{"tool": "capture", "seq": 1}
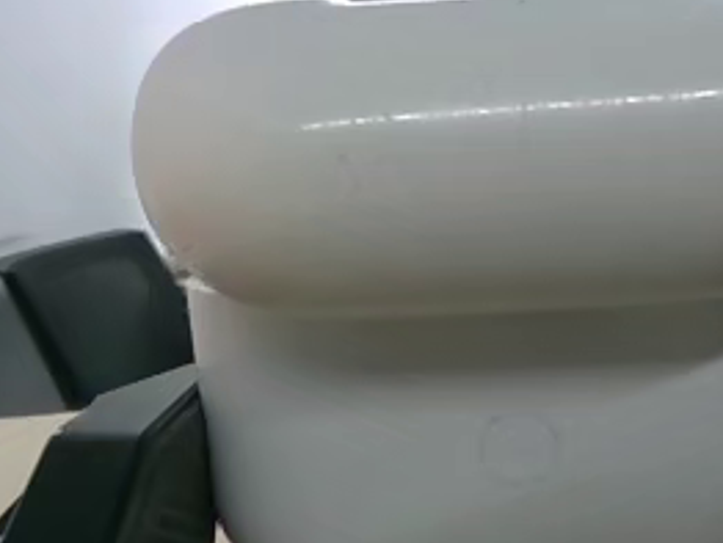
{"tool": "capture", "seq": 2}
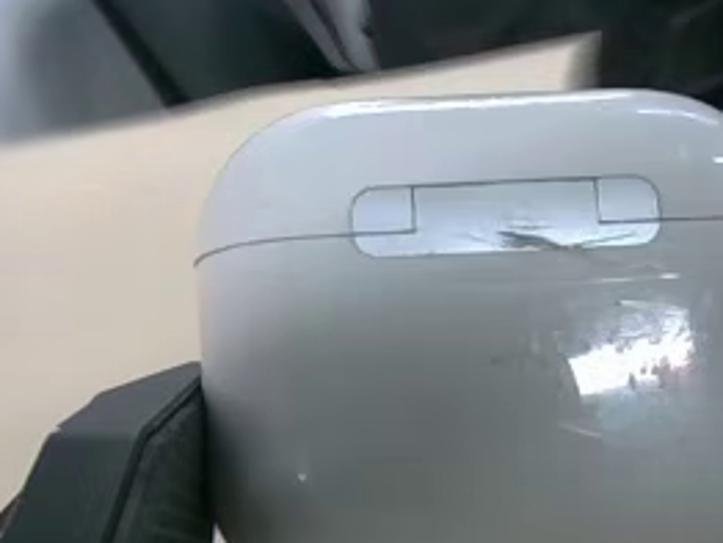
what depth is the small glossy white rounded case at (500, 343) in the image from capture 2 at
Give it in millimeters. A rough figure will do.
88mm
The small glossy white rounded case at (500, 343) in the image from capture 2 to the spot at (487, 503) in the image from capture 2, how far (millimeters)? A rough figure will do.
13mm
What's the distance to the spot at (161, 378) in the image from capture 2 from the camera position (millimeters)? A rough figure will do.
98mm
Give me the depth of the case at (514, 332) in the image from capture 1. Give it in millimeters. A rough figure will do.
82mm
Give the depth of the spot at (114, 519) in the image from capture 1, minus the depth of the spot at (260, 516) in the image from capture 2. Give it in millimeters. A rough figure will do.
-21mm
